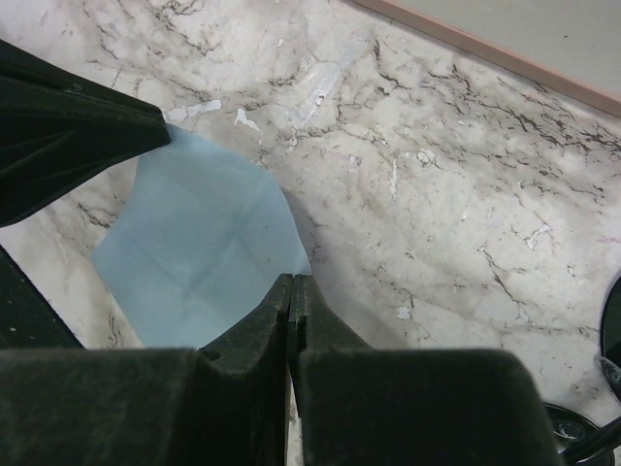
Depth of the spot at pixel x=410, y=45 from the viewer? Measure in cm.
18.0

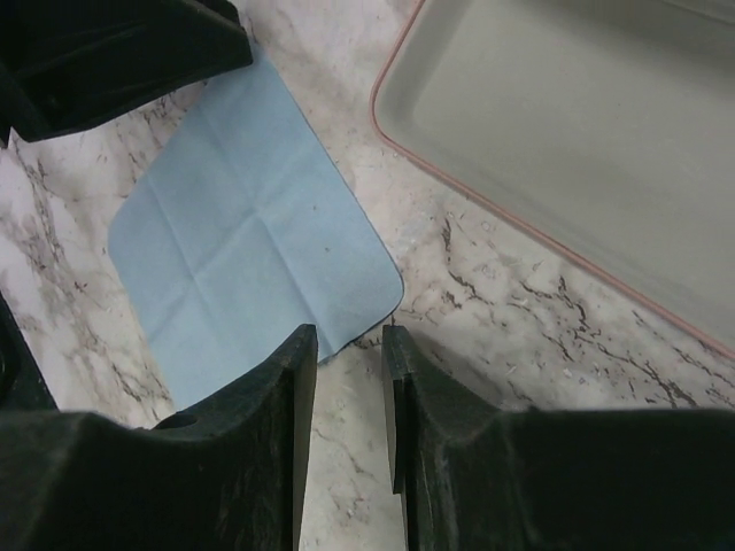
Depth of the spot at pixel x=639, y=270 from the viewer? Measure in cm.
11.7

